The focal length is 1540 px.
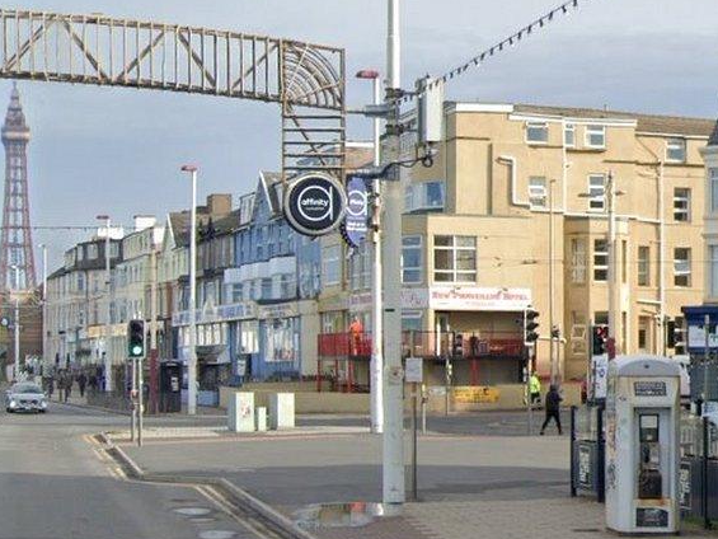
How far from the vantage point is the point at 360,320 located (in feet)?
235

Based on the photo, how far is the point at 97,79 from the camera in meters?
28.0

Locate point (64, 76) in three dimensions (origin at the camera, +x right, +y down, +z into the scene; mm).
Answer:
(-5242, -3426, 27774)

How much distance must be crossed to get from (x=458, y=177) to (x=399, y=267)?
4604 centimetres

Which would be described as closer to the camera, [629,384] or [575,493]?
[629,384]

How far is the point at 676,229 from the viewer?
72.9 m

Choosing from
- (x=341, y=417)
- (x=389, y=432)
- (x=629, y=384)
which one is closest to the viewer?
(x=629, y=384)

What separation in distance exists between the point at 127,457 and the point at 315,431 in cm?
1274

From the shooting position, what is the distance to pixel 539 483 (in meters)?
27.0

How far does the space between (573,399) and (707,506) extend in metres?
48.1

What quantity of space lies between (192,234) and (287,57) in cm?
3849

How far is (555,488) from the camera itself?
84.7 ft

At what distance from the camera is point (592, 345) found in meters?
45.5

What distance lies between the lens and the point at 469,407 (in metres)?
66.5

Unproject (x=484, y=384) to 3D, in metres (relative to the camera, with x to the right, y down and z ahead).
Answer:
(5.62, 5.14, 68.62)

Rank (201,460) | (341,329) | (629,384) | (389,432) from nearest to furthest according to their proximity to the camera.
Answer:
1. (629,384)
2. (389,432)
3. (201,460)
4. (341,329)

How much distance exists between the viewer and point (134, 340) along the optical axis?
40633 mm

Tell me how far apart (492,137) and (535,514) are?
48.9 m

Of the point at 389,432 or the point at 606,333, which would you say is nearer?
the point at 389,432

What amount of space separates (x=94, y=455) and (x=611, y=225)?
2353 cm

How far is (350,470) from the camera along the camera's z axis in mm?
31095

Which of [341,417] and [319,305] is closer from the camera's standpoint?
[341,417]

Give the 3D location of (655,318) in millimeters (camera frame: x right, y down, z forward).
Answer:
(13828, 2283, 71479)
